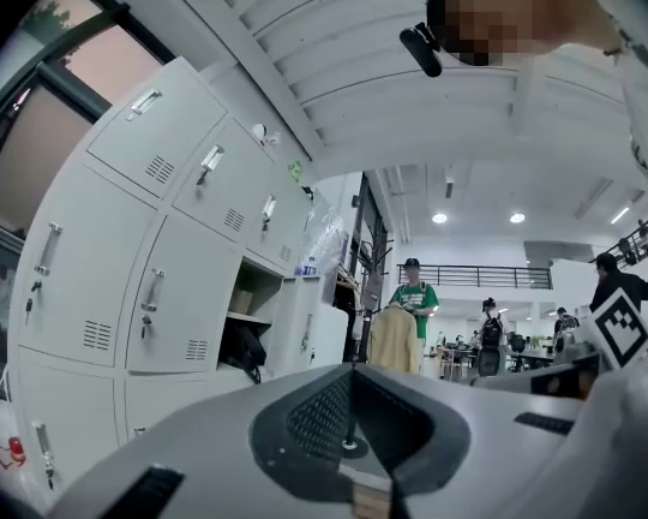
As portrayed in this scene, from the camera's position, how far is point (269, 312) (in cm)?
85.5

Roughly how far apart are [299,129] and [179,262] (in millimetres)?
1572

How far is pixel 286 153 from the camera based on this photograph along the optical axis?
1466 millimetres

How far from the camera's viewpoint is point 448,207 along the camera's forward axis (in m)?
4.784

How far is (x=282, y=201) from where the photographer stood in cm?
82.6

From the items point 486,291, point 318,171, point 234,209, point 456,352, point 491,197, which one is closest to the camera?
point 234,209

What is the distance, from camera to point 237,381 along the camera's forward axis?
0.560 m

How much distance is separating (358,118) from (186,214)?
5.325ft

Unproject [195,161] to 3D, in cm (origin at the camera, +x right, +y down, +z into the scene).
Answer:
(-40.1, -30.6, 47.8)

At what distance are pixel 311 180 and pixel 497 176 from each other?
481.4cm

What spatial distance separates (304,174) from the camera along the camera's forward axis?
1.686m

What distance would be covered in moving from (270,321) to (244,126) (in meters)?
0.823

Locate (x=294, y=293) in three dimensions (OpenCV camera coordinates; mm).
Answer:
(-124, 141, 744)

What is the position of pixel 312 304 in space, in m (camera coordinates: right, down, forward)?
(-0.045, 0.171, 0.679)

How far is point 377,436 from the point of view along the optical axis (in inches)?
2.49

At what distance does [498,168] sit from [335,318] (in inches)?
207.96

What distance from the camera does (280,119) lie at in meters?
1.372

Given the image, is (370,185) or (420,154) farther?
(370,185)

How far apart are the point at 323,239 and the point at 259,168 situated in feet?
1.834

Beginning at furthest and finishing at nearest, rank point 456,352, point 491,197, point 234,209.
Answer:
point 491,197 → point 456,352 → point 234,209

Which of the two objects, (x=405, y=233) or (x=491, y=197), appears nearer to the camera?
(x=491, y=197)

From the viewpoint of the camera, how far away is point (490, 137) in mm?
964

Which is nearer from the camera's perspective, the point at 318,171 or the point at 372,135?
the point at 372,135
